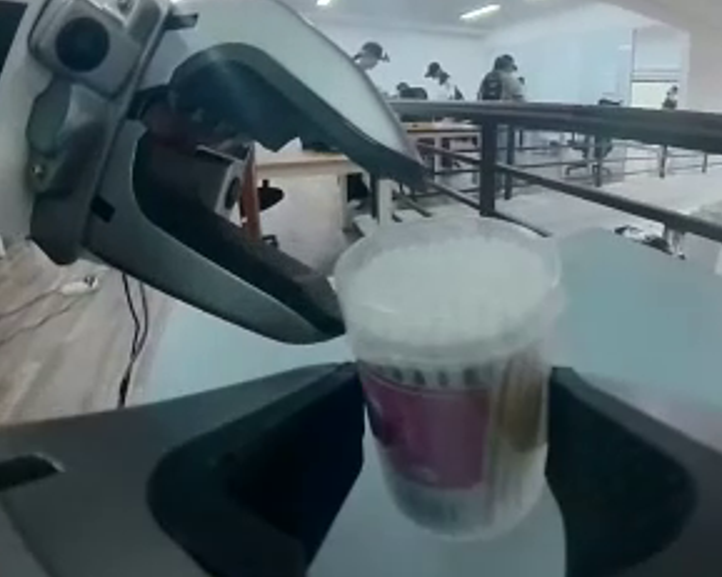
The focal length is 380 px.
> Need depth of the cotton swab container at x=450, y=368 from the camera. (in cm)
7.6
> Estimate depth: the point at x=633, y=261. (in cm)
57.9
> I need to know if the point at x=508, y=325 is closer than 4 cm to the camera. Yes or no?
no
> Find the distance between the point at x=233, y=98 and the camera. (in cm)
12.7
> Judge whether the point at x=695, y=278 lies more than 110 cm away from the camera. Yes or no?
no
